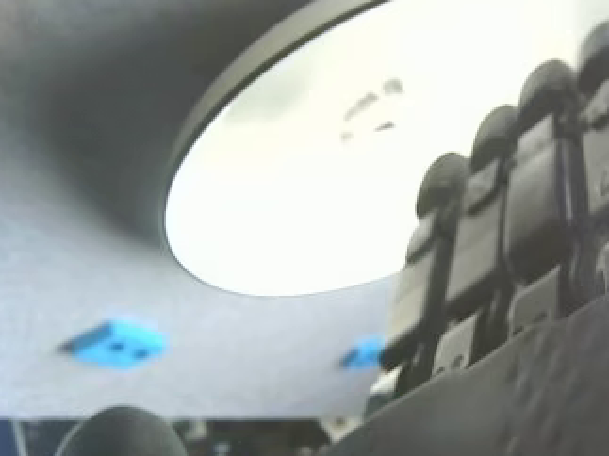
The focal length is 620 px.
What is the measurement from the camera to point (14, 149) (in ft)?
0.67

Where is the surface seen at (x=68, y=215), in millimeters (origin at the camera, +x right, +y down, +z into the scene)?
(-79, -4, 238)

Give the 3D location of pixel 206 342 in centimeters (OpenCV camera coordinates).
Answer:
(-5.6, 6.7, 38.2)

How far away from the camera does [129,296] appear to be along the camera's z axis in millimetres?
304

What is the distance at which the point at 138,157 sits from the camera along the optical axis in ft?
0.73

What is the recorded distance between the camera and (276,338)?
16.53 inches

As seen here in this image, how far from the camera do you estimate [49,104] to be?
0.19 m

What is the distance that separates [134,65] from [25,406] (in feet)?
0.81

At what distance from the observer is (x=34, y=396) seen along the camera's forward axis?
1.180ft

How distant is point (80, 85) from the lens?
0.626 ft

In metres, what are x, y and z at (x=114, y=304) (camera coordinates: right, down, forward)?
(-0.084, 0.035, 0.304)

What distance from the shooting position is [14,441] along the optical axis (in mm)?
639

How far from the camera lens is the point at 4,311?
27.8 centimetres

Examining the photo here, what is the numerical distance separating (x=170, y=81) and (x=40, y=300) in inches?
5.02
